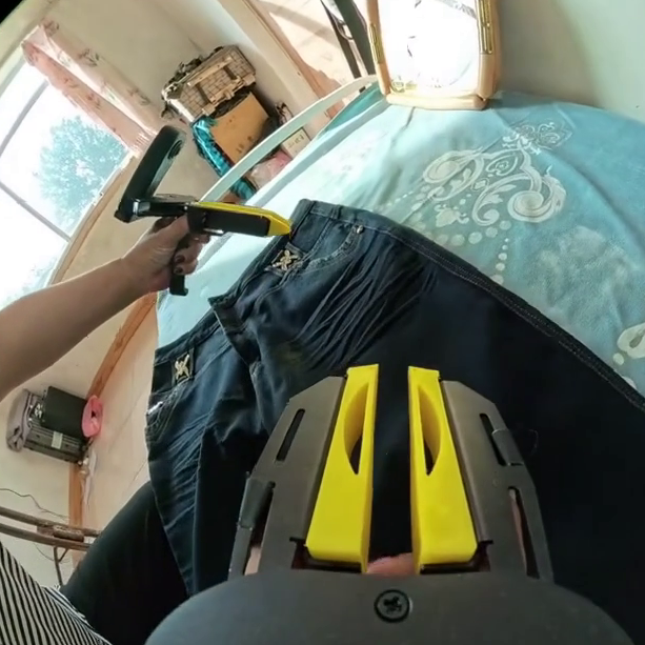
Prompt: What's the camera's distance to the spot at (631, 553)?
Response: Roughly 80 mm.

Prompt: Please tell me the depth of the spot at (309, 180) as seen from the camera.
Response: Roughly 657 mm.

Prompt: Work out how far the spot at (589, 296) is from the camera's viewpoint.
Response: Roughly 199 mm.

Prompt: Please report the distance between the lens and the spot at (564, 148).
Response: Roughly 299 mm.

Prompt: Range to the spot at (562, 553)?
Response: Roughly 115 mm.

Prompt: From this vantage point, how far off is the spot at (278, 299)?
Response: Roughly 437 mm.

